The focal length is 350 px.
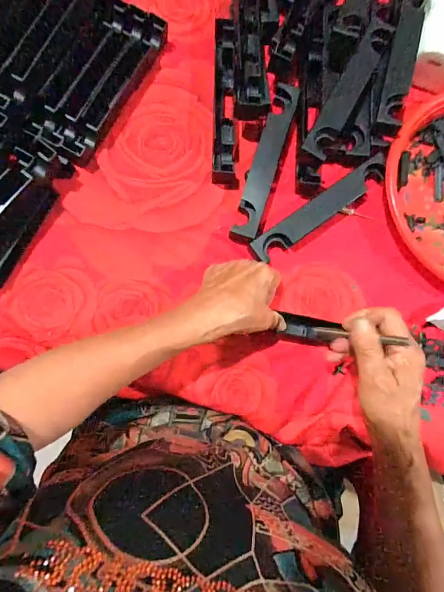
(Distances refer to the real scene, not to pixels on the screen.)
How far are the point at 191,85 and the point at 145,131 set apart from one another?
85mm

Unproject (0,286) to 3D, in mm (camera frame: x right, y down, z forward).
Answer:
(-240, -11, 382)

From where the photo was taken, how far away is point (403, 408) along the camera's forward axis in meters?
0.283

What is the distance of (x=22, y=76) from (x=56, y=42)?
0.191ft

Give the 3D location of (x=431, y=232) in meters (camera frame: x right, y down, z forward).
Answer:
(0.253, -0.076, 0.425)

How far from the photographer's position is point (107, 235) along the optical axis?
1.321 feet

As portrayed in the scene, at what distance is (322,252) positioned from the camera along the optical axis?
422 millimetres

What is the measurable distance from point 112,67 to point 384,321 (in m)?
0.404

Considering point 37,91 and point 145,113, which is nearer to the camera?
point 37,91

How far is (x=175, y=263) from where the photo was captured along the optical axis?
0.408 meters

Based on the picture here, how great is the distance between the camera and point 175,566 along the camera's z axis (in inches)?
7.30

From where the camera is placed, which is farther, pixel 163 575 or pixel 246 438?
pixel 246 438

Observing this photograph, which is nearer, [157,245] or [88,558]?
[88,558]

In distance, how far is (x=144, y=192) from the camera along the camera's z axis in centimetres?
41.8

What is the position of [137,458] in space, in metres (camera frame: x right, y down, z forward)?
(-0.064, 0.123, 0.265)

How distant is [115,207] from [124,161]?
5.8 centimetres

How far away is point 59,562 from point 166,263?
0.962 feet

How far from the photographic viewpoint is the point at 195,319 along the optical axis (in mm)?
308

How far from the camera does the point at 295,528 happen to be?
0.259 metres

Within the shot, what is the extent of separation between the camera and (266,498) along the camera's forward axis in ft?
0.985

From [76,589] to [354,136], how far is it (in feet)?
1.557
